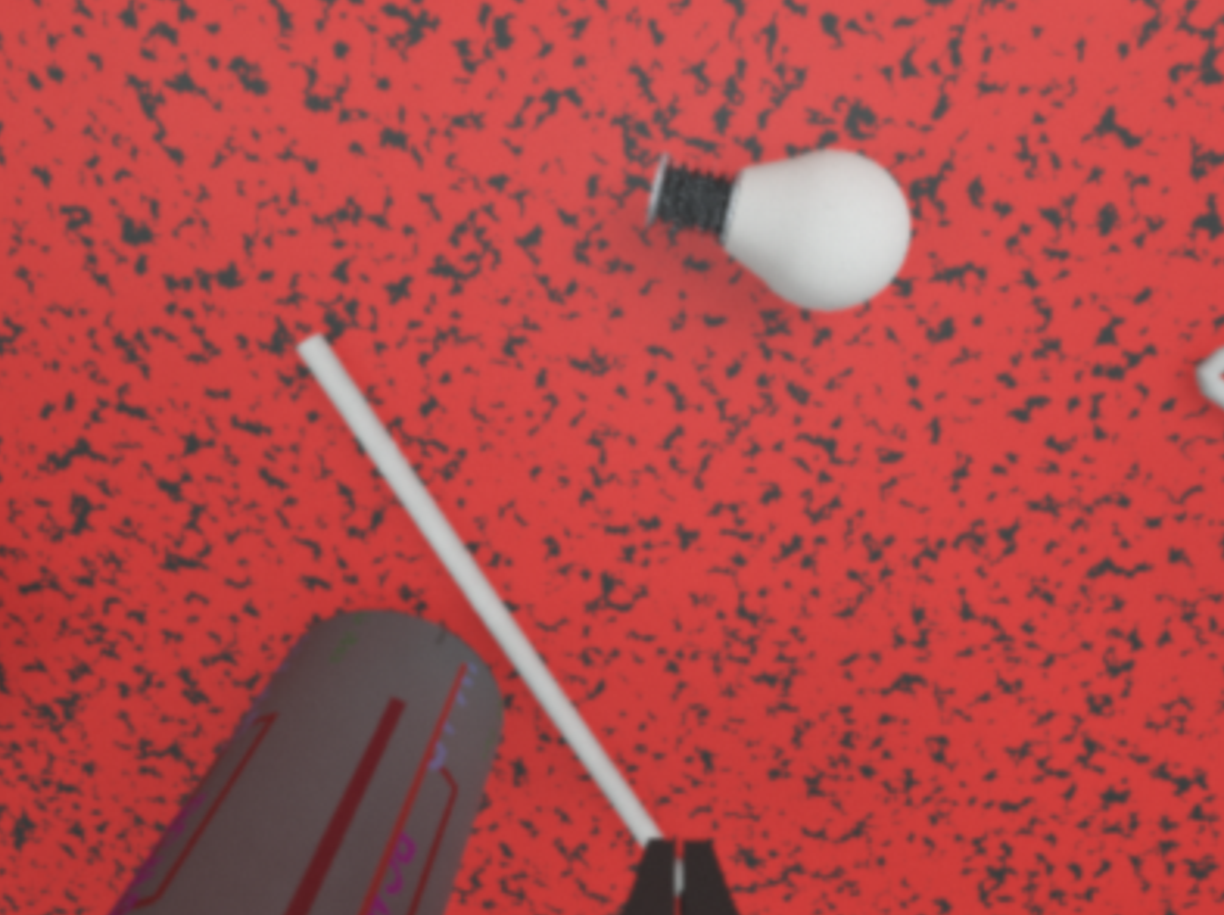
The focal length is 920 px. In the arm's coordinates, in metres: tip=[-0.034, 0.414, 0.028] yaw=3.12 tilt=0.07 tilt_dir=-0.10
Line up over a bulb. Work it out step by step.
Bulb: at (795, 222)
Going straight down, the gripper lands at: (700, 500)
Error right in the image ≈ 0.014 m
Error up in the image ≈ 0.065 m
Image right, in the arm's axes = (cos(yaw), sin(yaw)) = (cos(3.12), sin(3.12)) = (-1.000, 0.022)
Image up, in the arm's axes = (-sin(yaw), cos(yaw)) = (-0.022, -1.000)
Move = error right * image right + error up * image up = 0.014 * (-1.000, 0.022) + 0.065 * (-0.022, -1.000) = (-0.015, -0.065) m
Goal = tip + move = (-0.034, 0.414) + (-0.015, -0.065) = (-0.049, 0.349) m
Length of the move = sqrt((-0.015)^2 + (-0.065)^2) = 0.067 m
Lined up before the move (within 0.02 m)? 0.067 >= 0.02, so no
